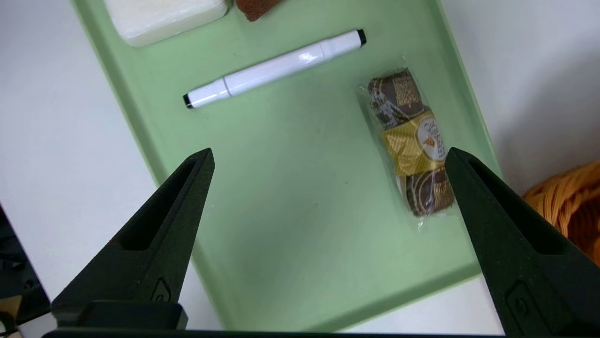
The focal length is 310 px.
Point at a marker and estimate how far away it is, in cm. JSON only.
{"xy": [319, 52], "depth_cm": 23.9}
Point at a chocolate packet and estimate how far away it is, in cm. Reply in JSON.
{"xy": [401, 114], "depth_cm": 22.4}
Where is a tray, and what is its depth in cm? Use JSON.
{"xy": [313, 257], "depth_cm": 26.8}
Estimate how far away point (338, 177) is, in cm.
26.2
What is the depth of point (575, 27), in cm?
25.4
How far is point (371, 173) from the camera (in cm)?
26.2
